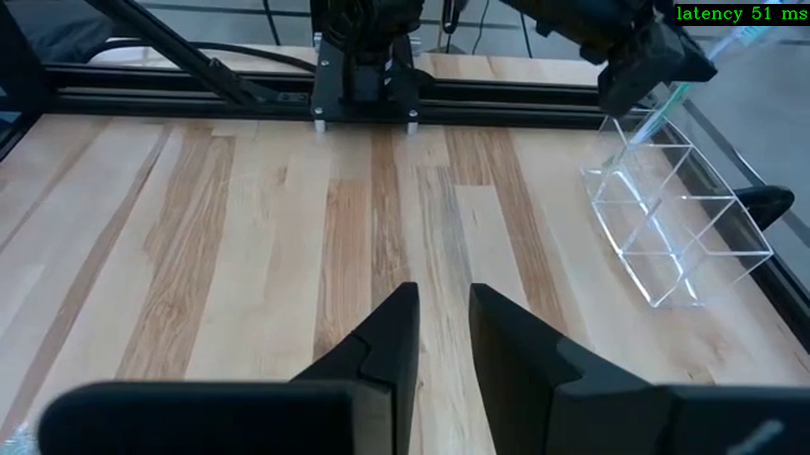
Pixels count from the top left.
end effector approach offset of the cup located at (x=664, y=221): 30.3 cm.
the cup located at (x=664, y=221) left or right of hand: Right.
